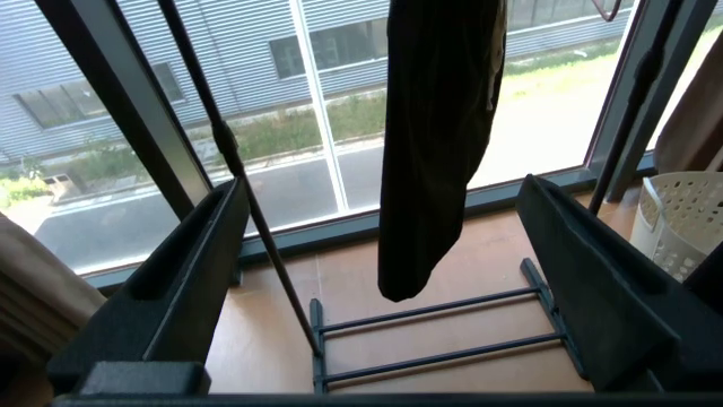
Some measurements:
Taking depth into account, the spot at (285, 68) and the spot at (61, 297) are 1.06 m apart.
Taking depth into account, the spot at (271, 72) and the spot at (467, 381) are 1.02 m apart.
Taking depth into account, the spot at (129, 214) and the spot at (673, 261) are 1.66 m apart.
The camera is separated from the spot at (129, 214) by 1.27 m.
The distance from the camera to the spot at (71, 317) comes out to 1.24 m.
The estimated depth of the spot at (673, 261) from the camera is 0.92 m.
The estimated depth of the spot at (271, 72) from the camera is 1.01 m.
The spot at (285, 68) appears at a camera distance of 1.01 m.
